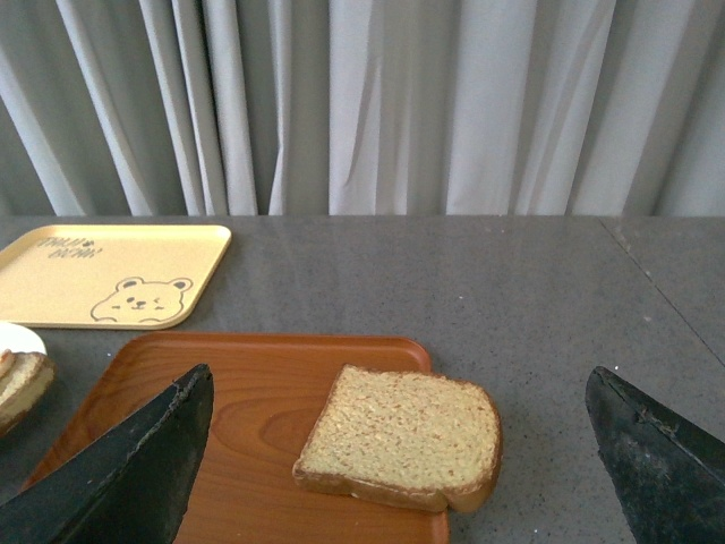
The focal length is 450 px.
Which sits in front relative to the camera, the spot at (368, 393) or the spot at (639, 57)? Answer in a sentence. Looking at the spot at (368, 393) and the spot at (639, 57), the camera sits closer to the spot at (368, 393).
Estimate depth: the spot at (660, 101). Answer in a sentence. The distance between the lens and the spot at (660, 101) is 587 millimetres.
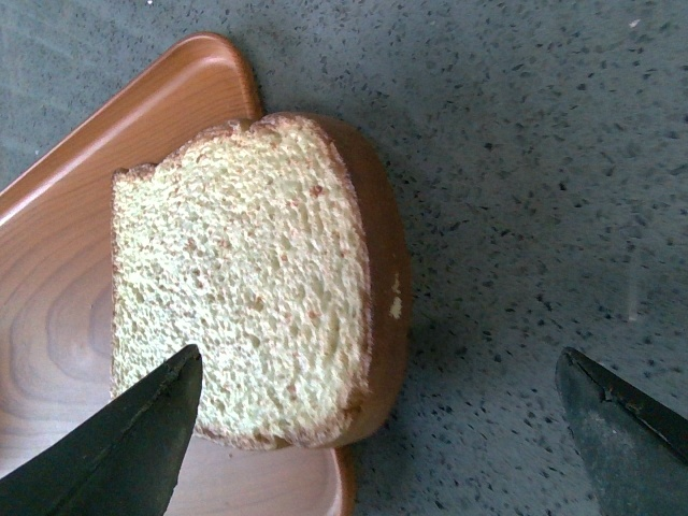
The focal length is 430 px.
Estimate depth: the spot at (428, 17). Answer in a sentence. The distance between the lens and the spot at (428, 17) is 147 millimetres.
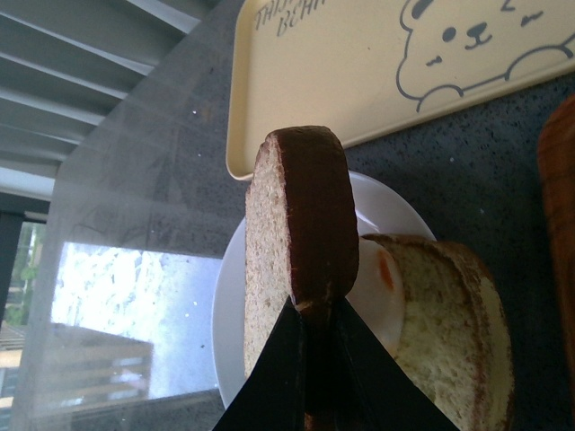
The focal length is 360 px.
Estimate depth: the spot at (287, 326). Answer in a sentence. The distance between the lens and the spot at (287, 326) is 80 millimetres.
